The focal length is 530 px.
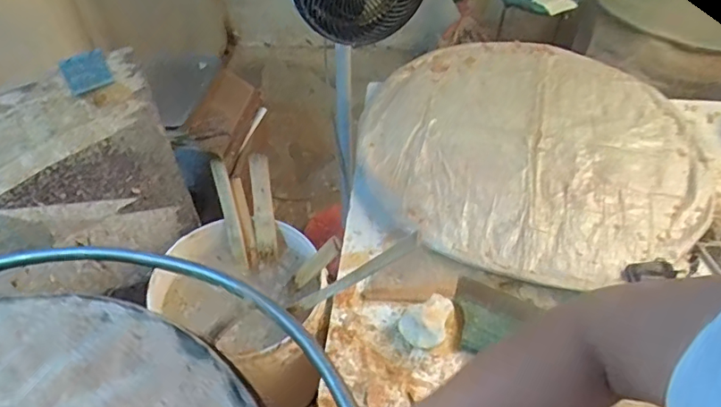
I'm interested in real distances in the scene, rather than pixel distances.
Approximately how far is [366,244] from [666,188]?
549mm

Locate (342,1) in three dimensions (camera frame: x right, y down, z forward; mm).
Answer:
(-34, -385, 1008)

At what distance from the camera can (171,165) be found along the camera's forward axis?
39.55 inches

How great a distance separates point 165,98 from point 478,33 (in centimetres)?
133.6

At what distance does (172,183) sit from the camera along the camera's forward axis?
1.024 meters

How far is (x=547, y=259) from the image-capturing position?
86.0 centimetres

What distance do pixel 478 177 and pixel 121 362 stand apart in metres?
0.632

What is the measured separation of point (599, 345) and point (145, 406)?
44.1 centimetres

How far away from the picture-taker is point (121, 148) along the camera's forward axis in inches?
36.80

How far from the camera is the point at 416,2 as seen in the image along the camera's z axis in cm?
111.7

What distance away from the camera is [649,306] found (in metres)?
0.367

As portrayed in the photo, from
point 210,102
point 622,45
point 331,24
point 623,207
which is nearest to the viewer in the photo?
point 623,207

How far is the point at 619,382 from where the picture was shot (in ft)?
1.262

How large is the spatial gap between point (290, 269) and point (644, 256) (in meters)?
0.598

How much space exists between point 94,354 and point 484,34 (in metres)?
2.010

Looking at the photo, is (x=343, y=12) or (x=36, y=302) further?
(x=343, y=12)

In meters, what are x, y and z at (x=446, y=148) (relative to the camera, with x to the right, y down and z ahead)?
(0.166, -0.106, 1.028)

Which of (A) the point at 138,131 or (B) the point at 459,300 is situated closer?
(B) the point at 459,300

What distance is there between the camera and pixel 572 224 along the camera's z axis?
0.903m

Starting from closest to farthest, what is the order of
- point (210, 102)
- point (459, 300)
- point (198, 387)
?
point (198, 387)
point (459, 300)
point (210, 102)

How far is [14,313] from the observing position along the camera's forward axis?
0.624 meters

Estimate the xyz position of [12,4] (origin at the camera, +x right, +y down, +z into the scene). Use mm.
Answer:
(-788, -450, 1203)

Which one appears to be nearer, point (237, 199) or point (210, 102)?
point (237, 199)
